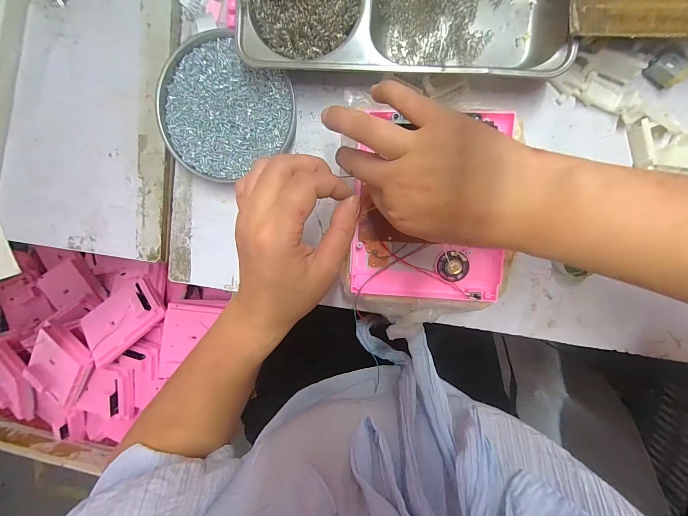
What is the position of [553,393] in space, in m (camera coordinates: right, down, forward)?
(0.509, 0.329, 0.748)

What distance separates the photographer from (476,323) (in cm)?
32.3

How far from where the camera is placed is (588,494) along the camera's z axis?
7.38 inches

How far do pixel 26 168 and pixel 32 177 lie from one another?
13 millimetres

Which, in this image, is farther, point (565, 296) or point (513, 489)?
point (565, 296)

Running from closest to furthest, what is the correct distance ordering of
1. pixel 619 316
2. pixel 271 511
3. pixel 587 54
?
pixel 271 511
pixel 587 54
pixel 619 316

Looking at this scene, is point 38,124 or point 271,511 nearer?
point 271,511

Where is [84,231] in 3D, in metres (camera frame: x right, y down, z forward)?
(-0.289, -0.029, 0.341)

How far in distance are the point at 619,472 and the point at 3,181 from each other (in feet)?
3.399

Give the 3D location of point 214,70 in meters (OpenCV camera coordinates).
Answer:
(-0.127, -0.183, 0.300)

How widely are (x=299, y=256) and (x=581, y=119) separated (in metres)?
0.299

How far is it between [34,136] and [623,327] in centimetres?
64.7

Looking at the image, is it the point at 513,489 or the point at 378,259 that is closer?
the point at 513,489

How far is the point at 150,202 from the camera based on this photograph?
1.079 ft

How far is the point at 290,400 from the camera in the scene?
14.65 inches

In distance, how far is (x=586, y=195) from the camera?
15.6cm

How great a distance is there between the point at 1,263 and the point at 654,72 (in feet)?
2.264

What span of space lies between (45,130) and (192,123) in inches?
6.67

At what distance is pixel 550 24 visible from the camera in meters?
0.274

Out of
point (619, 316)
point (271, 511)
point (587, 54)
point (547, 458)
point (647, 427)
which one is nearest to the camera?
point (271, 511)

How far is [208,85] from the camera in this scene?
303 millimetres

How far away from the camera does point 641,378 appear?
76.9 centimetres

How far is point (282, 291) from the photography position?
8.15 inches
